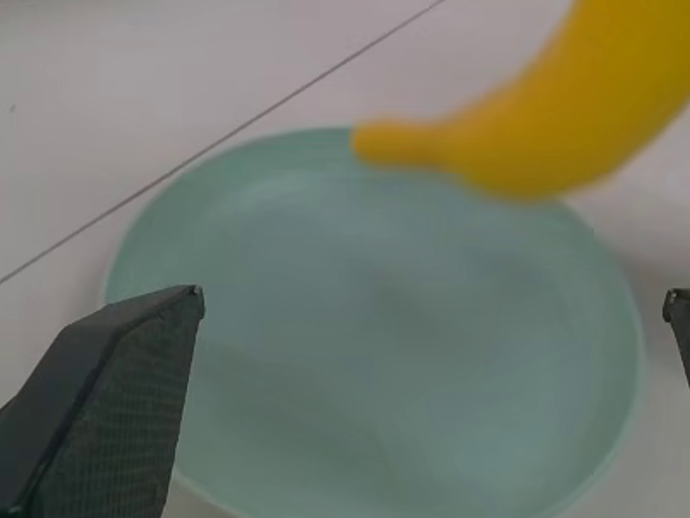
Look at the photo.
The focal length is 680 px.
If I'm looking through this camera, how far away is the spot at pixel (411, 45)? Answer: That's 428 mm.
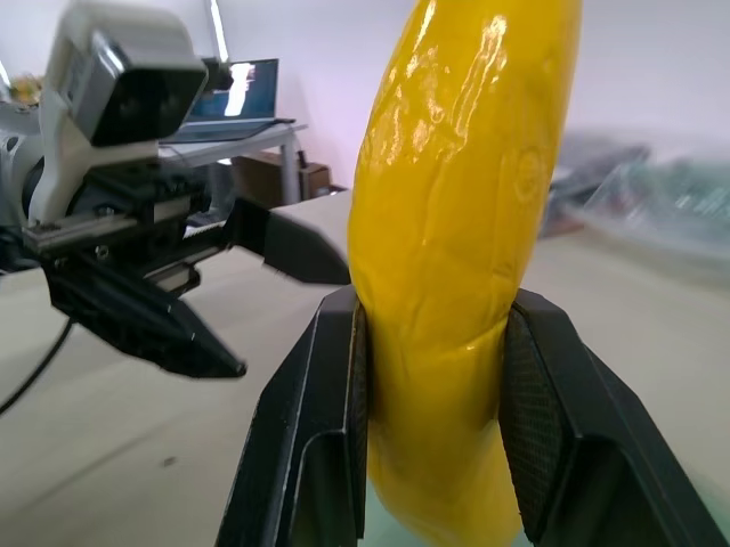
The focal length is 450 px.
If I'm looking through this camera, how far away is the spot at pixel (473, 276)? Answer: That's 68 mm.
